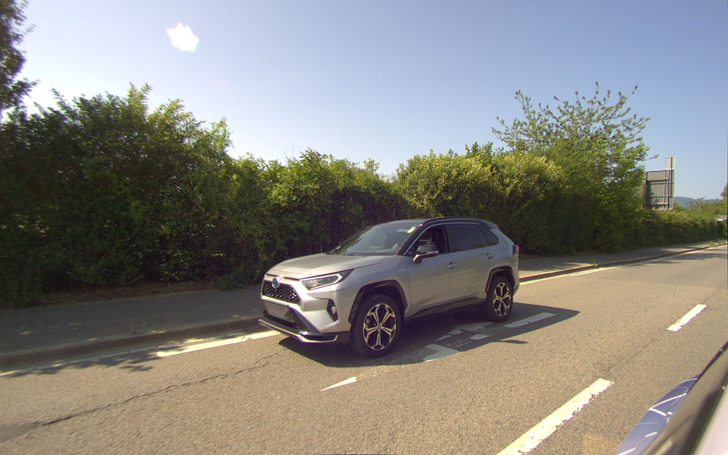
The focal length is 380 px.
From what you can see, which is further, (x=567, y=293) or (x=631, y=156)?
(x=631, y=156)

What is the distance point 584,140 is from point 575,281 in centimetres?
1567

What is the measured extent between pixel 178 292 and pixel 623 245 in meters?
27.7

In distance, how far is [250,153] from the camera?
10402 millimetres

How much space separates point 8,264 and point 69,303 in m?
1.13

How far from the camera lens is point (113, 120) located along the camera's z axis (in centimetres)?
733

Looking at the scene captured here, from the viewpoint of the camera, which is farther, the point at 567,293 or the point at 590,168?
the point at 590,168

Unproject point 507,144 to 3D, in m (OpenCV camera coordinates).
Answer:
(10.98, -5.60, 27.80)

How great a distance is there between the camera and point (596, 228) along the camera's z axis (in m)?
23.3

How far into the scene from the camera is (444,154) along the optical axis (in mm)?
14833

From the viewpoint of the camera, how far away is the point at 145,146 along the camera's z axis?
7.00 metres

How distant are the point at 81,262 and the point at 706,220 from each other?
192 ft

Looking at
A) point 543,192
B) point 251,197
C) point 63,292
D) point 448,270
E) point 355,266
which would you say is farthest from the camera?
point 543,192

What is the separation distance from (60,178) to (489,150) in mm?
15129

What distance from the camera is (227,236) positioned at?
850 centimetres

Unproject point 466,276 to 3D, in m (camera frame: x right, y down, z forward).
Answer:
(1.58, 0.76, 5.53)

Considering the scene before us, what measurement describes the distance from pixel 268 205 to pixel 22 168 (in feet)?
14.8

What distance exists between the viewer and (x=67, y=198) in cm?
687

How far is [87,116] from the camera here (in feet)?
24.0

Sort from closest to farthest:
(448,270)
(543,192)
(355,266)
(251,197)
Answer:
1. (355,266)
2. (448,270)
3. (251,197)
4. (543,192)

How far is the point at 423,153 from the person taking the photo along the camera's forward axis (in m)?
14.6

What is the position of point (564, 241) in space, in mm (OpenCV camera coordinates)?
(10400, 907, 19090)
